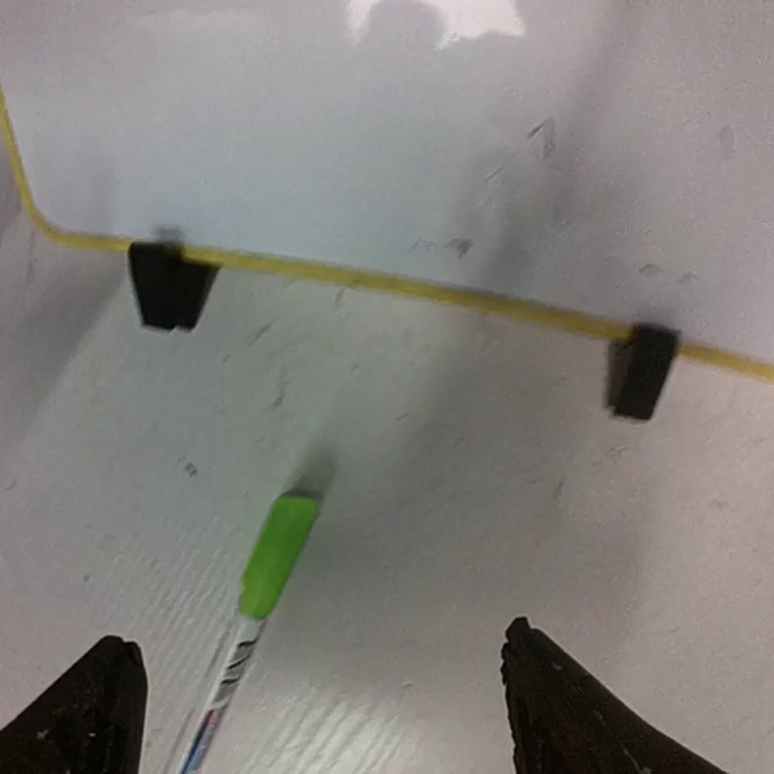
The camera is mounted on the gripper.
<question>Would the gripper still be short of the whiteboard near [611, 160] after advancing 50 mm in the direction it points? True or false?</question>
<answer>True</answer>
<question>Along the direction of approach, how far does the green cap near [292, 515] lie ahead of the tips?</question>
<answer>7.5 cm</answer>
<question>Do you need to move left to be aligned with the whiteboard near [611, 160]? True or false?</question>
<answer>False</answer>
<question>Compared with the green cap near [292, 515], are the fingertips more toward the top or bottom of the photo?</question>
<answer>Bottom</answer>
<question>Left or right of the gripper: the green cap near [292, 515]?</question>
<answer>Left</answer>
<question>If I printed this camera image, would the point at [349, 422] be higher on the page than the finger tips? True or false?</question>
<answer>True</answer>
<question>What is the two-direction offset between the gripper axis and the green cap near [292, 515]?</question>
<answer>1.1 cm left, then 2.5 cm down</answer>
